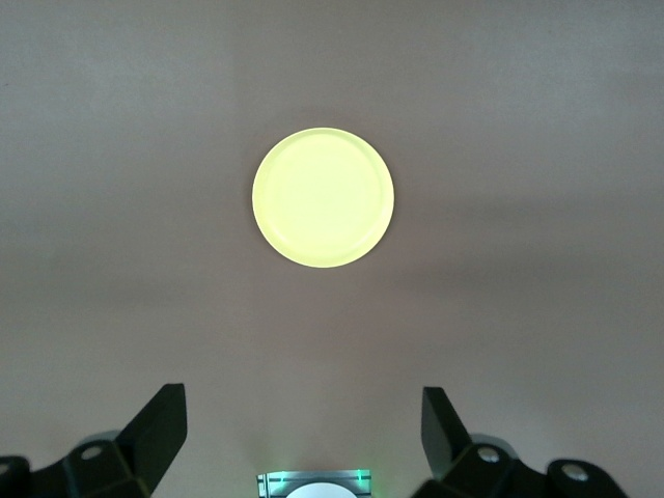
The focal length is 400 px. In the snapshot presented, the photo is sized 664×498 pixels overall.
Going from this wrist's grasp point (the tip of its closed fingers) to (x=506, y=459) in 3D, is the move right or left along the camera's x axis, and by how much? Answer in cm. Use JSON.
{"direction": "right", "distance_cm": 5.5}

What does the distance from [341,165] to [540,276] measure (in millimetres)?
332

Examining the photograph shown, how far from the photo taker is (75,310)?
1.904 feet

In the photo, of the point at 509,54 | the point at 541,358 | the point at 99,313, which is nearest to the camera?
the point at 509,54

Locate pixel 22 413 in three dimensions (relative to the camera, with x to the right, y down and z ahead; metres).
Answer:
(-0.492, 0.257, 0.627)

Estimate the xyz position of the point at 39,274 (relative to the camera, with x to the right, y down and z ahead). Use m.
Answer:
(-0.417, 0.034, 0.563)

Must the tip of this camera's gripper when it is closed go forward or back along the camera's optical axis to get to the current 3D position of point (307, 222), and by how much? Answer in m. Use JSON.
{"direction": "forward", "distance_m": 0.386}

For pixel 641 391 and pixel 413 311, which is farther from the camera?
pixel 641 391

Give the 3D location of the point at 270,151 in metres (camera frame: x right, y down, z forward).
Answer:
(-0.082, -0.126, 0.513)

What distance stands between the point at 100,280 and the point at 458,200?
51.6cm

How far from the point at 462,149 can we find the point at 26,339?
0.684m

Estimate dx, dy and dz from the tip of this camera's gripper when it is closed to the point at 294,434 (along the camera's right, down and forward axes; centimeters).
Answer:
(-5.5, 24.1, 49.0)

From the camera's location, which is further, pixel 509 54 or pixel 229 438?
pixel 229 438

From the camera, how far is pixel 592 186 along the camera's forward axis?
21.55 inches

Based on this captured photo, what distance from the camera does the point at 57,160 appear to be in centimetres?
51.9

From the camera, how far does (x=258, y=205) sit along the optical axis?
535mm

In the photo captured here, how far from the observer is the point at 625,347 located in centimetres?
62.0

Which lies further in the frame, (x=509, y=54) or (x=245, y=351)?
(x=245, y=351)

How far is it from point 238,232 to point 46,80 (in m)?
0.298

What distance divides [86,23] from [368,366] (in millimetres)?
589

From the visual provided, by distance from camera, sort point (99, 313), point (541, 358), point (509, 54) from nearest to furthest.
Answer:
point (509, 54) → point (99, 313) → point (541, 358)

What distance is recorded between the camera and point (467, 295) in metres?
0.590

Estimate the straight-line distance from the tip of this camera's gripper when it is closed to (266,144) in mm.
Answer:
416

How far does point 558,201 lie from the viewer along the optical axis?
553mm

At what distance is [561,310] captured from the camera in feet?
1.970

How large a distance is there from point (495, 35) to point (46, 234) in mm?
645

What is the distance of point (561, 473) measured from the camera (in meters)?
0.095
